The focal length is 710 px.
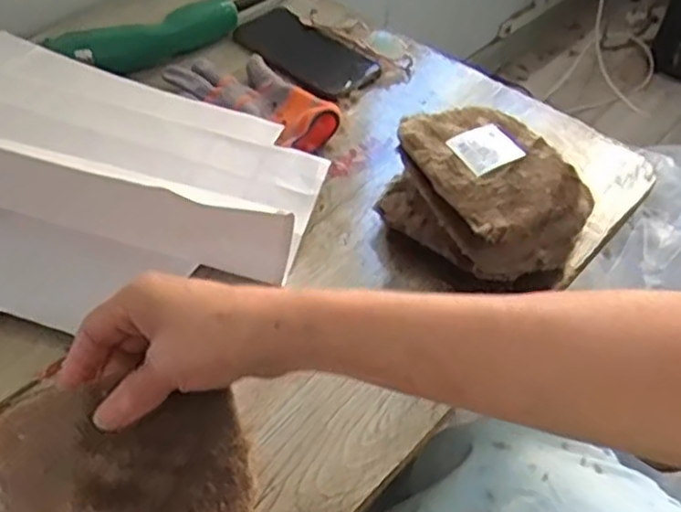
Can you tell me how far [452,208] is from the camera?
0.497 metres

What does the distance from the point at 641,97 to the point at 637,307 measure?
137.2 cm

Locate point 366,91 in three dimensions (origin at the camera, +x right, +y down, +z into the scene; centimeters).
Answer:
(2.7, -16.7, 71.9)

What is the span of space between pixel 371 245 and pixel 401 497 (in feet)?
0.642

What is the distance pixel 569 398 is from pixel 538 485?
202 mm

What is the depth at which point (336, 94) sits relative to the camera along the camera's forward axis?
2.314 feet

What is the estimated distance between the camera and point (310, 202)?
587mm

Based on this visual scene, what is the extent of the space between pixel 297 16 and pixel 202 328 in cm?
55.8

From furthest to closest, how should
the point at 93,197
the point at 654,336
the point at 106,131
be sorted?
the point at 106,131
the point at 93,197
the point at 654,336

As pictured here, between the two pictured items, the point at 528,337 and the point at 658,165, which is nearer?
the point at 528,337

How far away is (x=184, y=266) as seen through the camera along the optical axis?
54.6 centimetres

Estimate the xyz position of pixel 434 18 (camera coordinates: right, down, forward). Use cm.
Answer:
(20.5, -51.5, 153.3)

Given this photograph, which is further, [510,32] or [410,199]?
[510,32]

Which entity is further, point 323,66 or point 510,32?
point 510,32

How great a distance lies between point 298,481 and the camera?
437mm

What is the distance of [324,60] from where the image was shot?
2.458ft

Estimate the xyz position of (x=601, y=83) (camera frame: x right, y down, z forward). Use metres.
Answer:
(0.612, -0.404, 1.657)

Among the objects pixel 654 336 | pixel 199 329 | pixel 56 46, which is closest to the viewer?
pixel 654 336

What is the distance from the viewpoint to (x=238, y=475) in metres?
0.376

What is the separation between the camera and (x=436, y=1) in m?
1.502

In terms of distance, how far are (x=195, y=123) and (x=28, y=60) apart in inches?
7.19

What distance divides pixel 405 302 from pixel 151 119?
0.385 meters

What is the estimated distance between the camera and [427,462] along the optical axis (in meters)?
0.502
